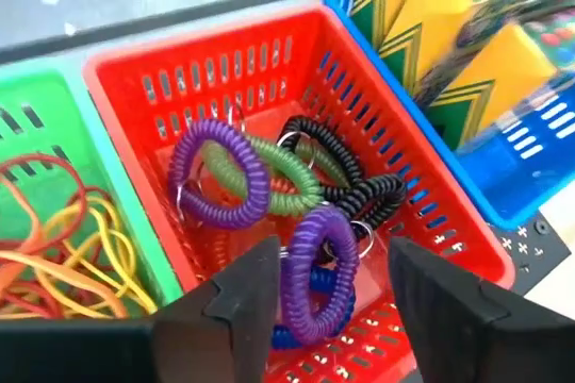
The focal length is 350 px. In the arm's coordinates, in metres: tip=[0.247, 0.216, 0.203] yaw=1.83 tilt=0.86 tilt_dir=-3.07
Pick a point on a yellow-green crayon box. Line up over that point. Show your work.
Yellow-green crayon box: at (370, 25)
Where the gripper would land: (305, 288)
Error right in the picture: about 0.025 m
Error up in the picture: about 0.125 m
Picture right, in the arm's axes = (cos(yaw), sin(yaw)) = (cos(1.83), sin(1.83)) = (-0.256, 0.967)
Picture up, in the arm's axes = (-sin(yaw), cos(yaw)) = (-0.967, -0.256)
Move = error right * picture right + error up * picture up = 0.025 * (-0.256, 0.967) + 0.125 * (-0.967, -0.256) = (-0.127, -0.008) m
Target = tip + move = (0.247, 0.216) + (-0.127, -0.008) = (0.120, 0.208) m
Length of the move = sqrt((-0.127)^2 + (-0.008)^2) = 0.127 m
Lined up before moving (within 0.02 m)? 0.127 >= 0.02, so no
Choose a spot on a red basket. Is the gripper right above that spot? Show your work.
Red basket: at (282, 63)
Where the gripper would land: (305, 288)
Error right in the picture: about -0.017 m
Error up in the picture: about 0.111 m
Picture right, in the arm's axes = (cos(yaw), sin(yaw)) = (cos(1.83), sin(1.83)) = (-0.256, 0.967)
Picture up, in the arm's axes = (-sin(yaw), cos(yaw)) = (-0.967, -0.256)
Move = error right * picture right + error up * picture up = -0.017 * (-0.256, 0.967) + 0.111 * (-0.967, -0.256) = (-0.103, -0.045) m
Target = tip + move = (0.247, 0.216) + (-0.103, -0.045) = (0.144, 0.171) m
Length of the move = sqrt((-0.103)^2 + (-0.045)^2) = 0.112 m
Lined up (within 0.02 m)? 0.112 >= 0.02, so no
